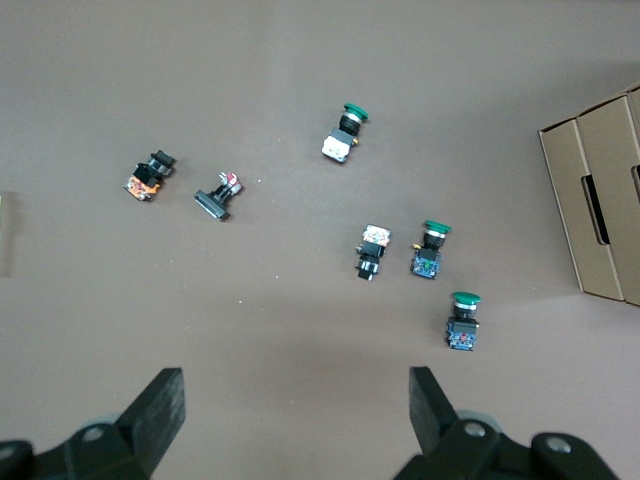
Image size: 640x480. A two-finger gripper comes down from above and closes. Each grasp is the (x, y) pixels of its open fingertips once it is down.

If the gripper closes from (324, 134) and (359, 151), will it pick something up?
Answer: Yes

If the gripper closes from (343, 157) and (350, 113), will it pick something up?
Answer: No

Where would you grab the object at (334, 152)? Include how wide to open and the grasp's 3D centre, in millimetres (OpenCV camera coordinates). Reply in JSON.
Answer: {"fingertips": [[328, 126], [364, 144]], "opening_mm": 58, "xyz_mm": [35, -152, 557]}

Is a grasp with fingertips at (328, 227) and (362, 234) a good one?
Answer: No

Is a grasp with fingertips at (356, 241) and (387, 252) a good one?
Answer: Yes

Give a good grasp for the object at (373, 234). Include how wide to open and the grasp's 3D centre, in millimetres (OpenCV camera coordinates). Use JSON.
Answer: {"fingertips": [[351, 246], [388, 258]], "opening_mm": 55, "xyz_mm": [69, 16, 562]}

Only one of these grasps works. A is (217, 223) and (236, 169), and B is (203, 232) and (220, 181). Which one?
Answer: A

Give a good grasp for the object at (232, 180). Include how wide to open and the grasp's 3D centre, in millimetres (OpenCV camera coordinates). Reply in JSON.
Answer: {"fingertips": [[217, 224], [231, 168]], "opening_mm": 85, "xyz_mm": [-144, -67, 570]}

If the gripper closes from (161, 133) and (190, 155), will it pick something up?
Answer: No

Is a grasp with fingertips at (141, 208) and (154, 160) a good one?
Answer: No

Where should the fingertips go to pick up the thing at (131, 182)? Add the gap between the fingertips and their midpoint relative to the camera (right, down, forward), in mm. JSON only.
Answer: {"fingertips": [[131, 167], [169, 195]], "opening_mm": 73, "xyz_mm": [-257, -89, 576]}

